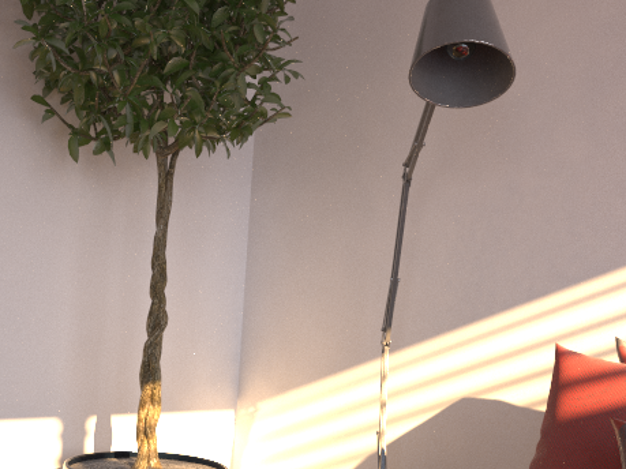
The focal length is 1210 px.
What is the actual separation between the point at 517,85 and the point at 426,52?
79 centimetres

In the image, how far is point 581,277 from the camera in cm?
274

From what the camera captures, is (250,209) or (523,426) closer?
(523,426)

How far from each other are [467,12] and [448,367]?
109 cm

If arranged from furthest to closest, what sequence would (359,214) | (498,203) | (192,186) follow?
(192,186) → (359,214) → (498,203)

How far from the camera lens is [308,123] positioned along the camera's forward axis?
11.4 ft

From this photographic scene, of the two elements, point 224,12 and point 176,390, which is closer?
point 224,12

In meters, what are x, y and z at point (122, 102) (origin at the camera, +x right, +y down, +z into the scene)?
(-0.43, -0.29, 2.78)

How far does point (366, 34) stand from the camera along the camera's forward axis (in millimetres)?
3322

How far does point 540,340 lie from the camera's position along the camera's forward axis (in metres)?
2.81

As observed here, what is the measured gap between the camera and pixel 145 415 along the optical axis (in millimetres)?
2996

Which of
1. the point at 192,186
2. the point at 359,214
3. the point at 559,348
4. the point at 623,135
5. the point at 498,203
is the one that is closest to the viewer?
the point at 559,348

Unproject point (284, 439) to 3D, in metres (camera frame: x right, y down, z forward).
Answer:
(-0.08, 0.60, 3.47)

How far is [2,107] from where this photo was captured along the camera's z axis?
3.12m

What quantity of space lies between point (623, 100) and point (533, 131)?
0.82 ft

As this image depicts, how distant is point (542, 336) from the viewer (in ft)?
9.20

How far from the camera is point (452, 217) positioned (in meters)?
3.04

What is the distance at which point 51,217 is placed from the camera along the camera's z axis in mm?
3218

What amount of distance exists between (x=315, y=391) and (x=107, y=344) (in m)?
0.60

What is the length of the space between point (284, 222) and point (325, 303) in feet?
0.97

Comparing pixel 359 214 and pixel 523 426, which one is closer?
pixel 523 426

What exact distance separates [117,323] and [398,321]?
79 cm

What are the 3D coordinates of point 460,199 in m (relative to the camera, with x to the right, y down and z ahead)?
(0.37, -0.08, 3.03)
